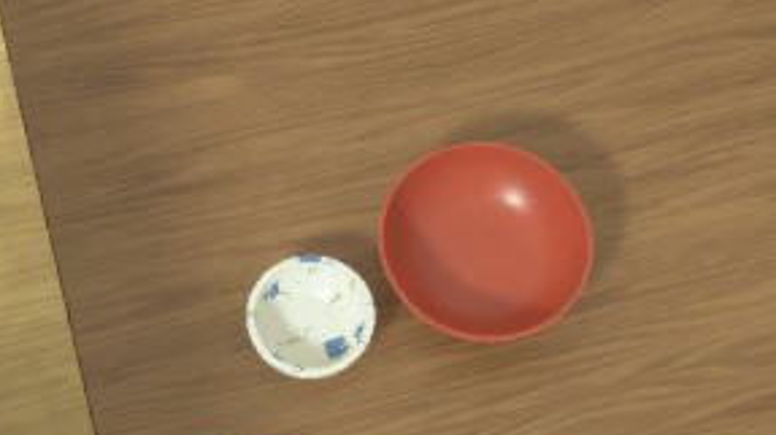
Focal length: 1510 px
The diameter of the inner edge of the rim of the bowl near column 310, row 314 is 7 cm.
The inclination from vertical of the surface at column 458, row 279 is 90 degrees.
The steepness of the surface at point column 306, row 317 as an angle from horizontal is 0 degrees.
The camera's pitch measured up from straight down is 24 degrees.
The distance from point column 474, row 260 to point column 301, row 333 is 13 cm.
